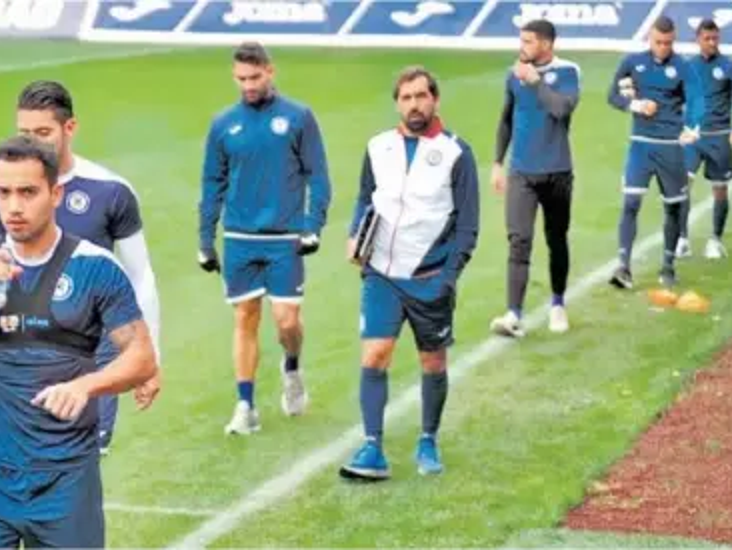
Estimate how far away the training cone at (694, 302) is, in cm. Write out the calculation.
Endpoints: (676, 299), (709, 304)
True size ≈ 25.1 cm
Size in pixels = sqrt((709 - 676)^2 + (304 - 299)^2) = 33 px
Focal length ≈ 2090 px
Depth = focal length * true size / size in pixels = 2090 * 25.1 / 33 = 1589.7 cm
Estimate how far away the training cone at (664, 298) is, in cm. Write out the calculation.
Endpoints: (648, 295), (678, 299)
True size ≈ 23.5 cm
Size in pixels = sqrt((678 - 648)^2 + (299 - 295)^2) = 30 px
Depth = focal length * true size / size in pixels = 2090 * 23.5 / 30 = 1637.2 cm
